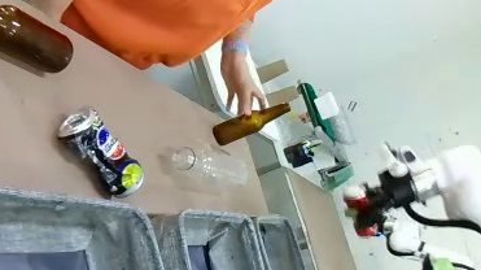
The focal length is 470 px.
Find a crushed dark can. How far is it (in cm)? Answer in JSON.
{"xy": [84, 133], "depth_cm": 57.4}
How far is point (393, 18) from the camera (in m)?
3.48
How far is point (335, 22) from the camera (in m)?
3.44
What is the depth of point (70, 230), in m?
0.51
